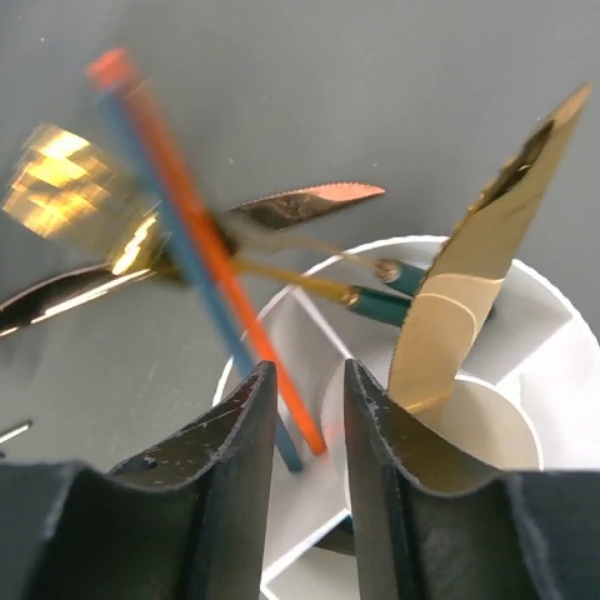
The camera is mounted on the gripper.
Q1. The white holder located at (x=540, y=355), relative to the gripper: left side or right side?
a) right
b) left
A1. a)

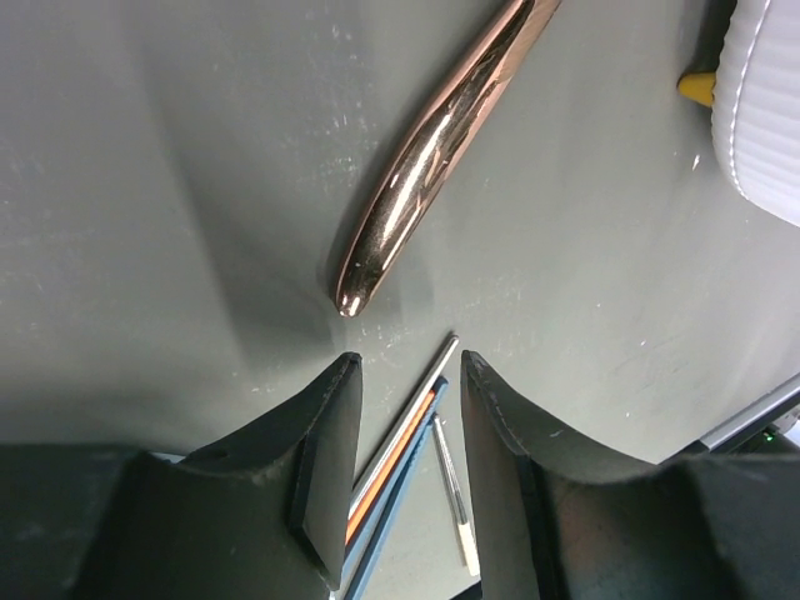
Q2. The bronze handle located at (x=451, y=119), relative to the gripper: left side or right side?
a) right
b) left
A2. a)

